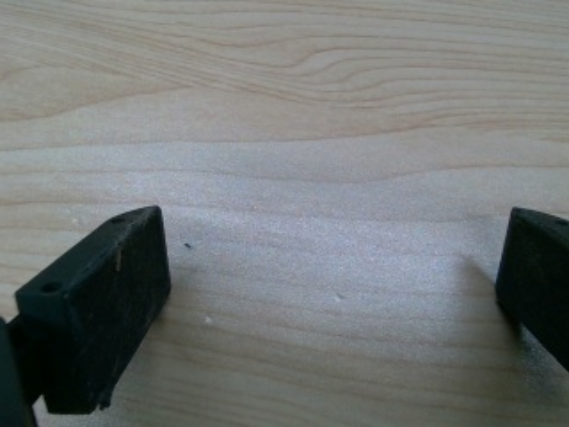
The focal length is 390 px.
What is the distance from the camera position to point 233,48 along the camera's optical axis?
0.453ft

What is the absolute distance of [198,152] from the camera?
0.117 metres

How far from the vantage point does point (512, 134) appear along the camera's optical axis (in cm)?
11.8

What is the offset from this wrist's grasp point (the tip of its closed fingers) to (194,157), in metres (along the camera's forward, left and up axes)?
(0.005, 0.040, 0.025)

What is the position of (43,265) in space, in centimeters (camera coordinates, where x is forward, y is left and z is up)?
(10.2, 6.2, -1.4)

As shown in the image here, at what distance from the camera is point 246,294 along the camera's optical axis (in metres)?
0.097

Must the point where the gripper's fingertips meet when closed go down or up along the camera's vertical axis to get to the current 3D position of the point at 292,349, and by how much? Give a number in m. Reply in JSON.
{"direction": "down", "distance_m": 0.023}

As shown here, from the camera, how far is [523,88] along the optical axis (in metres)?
0.126

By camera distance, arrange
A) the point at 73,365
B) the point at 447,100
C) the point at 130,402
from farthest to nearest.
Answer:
the point at 447,100 → the point at 130,402 → the point at 73,365

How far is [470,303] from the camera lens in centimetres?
9.4

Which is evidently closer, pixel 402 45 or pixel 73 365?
pixel 73 365

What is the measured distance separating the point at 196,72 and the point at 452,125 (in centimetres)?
8.7

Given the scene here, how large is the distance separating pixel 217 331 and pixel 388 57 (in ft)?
0.350

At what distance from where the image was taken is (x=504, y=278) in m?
0.089

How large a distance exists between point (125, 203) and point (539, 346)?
0.113 m

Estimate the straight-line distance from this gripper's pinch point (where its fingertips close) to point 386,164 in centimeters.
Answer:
2.8

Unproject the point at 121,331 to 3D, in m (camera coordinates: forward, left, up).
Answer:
(0.070, 0.029, -0.021)

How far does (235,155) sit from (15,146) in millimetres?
68

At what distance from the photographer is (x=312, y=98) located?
0.126 metres

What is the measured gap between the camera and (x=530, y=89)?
12.6 centimetres

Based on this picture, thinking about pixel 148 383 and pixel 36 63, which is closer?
pixel 148 383

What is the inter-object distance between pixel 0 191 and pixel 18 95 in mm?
37

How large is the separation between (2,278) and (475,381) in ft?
0.389

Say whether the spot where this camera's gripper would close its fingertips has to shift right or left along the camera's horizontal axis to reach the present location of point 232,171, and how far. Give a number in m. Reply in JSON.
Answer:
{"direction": "left", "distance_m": 0.029}

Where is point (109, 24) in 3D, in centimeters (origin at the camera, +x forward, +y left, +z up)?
(14.6, 6.5, 7.1)

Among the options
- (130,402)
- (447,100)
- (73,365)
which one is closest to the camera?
(73,365)

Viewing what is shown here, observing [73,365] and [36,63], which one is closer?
[73,365]
